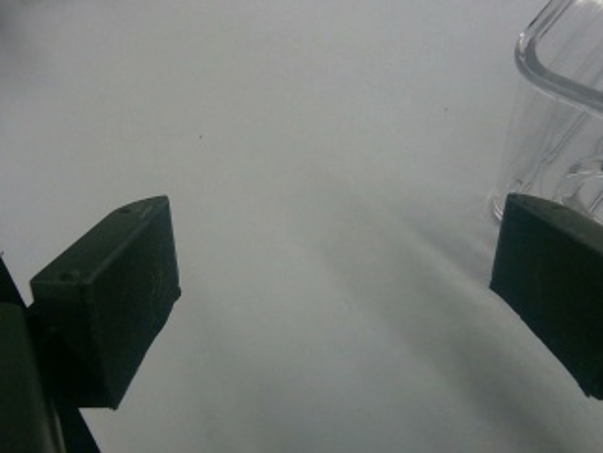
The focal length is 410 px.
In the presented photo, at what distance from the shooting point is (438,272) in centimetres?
14.0

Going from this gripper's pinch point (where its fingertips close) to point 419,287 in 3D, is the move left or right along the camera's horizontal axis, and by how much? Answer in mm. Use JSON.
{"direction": "right", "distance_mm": 30}

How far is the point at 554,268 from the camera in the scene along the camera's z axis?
0.250ft

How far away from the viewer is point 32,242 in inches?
8.09

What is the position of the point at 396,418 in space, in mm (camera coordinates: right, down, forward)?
(30, 60, 127)

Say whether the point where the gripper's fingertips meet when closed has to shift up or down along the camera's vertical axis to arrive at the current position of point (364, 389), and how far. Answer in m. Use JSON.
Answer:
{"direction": "down", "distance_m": 0.047}

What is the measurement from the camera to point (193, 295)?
0.166 meters

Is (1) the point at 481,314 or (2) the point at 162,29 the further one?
(2) the point at 162,29

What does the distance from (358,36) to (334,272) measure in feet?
0.378

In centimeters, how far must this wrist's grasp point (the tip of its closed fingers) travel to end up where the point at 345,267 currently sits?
4.0

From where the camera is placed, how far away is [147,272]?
89 millimetres

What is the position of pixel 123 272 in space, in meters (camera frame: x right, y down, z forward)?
(-0.034, 0.009, 0.079)

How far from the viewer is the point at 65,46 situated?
10.45 inches

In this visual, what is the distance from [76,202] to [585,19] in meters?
0.241

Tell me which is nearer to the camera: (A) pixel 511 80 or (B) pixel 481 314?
(B) pixel 481 314

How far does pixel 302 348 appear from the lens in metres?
0.144

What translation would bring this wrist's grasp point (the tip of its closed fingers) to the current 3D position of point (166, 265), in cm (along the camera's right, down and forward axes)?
(-4.3, 0.3, -1.2)

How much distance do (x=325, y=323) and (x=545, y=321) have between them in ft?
0.256

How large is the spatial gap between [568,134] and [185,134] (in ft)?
0.535

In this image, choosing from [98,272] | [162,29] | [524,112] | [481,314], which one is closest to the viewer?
[98,272]

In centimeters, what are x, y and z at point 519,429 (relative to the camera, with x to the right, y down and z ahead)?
(6.2, 5.8, 11.6)

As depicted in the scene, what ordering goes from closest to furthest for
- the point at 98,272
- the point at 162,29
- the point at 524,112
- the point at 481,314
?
the point at 98,272 < the point at 481,314 < the point at 524,112 < the point at 162,29

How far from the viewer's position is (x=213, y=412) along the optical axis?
0.476 feet

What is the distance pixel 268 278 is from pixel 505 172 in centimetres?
9.6

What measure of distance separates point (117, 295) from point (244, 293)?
8.5 cm

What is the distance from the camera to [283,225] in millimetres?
166
